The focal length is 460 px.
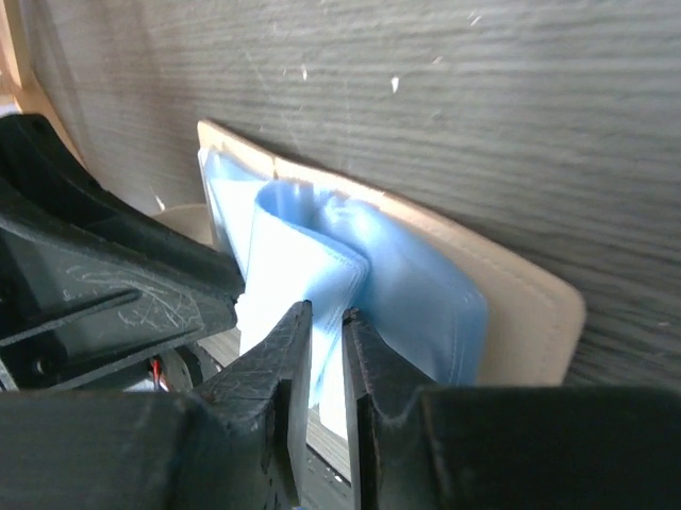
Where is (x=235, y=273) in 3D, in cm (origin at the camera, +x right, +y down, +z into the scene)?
(-4.2, 0.8, 18.6)

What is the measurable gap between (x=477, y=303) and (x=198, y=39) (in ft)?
0.46

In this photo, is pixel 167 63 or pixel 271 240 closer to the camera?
pixel 271 240

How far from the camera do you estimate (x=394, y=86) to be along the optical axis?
0.360 feet

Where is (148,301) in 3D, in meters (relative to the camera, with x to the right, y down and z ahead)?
(-0.069, 0.017, 0.165)

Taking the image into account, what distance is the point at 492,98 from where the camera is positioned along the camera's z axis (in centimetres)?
9.3

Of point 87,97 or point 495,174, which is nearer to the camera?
point 495,174

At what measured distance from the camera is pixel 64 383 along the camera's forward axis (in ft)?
0.54

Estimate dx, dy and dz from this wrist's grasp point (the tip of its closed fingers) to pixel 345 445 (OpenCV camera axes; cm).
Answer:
(0.7, 6.3, 4.8)

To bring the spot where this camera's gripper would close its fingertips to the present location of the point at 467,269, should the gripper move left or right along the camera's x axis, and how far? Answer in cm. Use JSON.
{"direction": "right", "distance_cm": 3.5}

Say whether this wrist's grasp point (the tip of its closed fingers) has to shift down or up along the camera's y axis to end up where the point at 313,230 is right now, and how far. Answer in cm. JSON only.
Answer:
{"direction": "up", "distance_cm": 2.8}

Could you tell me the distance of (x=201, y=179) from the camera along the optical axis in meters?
0.21

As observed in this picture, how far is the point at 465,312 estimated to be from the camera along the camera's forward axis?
0.356 ft

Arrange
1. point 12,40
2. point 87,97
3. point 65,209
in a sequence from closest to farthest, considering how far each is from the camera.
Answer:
point 65,209
point 87,97
point 12,40

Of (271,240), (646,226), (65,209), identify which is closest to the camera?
(646,226)

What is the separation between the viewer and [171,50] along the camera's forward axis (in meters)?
0.19

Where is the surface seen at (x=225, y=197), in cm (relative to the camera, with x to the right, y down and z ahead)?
(-4.2, -2.1, 16.9)

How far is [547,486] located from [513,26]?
0.265 feet

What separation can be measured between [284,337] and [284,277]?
0.147 feet

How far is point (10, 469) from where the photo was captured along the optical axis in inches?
1.20

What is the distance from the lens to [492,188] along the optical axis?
10.0 centimetres

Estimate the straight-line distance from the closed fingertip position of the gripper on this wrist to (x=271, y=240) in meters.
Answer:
0.03

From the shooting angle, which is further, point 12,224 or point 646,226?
point 12,224

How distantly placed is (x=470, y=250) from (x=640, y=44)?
1.97 inches

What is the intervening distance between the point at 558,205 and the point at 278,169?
0.09 metres

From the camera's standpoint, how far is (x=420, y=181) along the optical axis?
0.374 ft

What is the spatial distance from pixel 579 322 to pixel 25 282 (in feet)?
0.56
